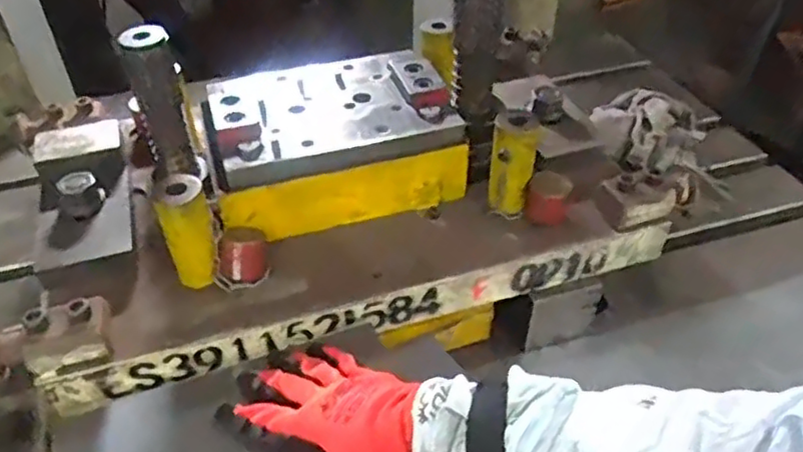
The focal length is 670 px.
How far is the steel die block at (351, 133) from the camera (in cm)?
67.1
